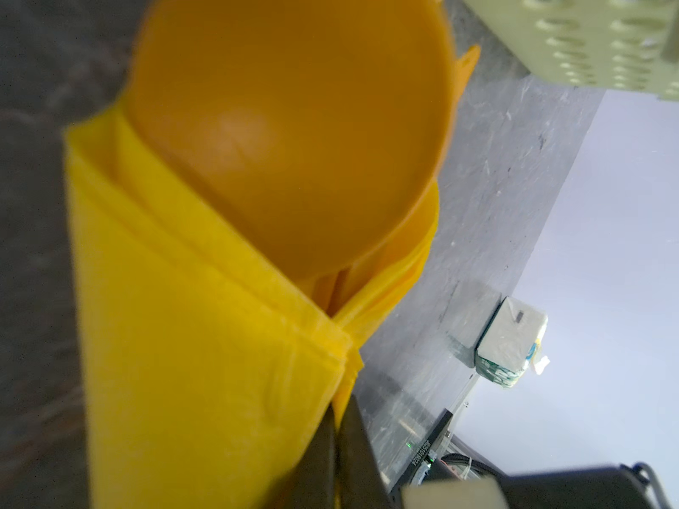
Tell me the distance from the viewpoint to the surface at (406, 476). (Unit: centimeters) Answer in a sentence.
The camera is separated from the surface at (406, 476) by 35.7cm.
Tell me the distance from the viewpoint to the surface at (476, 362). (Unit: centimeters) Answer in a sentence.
The camera is separated from the surface at (476, 362) by 43.4cm.
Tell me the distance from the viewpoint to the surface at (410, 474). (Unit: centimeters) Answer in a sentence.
The camera is separated from the surface at (410, 474) by 36.2cm.
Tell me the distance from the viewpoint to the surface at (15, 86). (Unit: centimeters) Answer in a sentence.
The camera is separated from the surface at (15, 86) by 3.0cm.
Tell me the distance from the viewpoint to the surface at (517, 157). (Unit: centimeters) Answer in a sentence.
The camera is separated from the surface at (517, 157) by 18.2cm.
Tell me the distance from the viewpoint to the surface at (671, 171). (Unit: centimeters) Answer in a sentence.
The camera is separated from the surface at (671, 171) by 39.1cm.
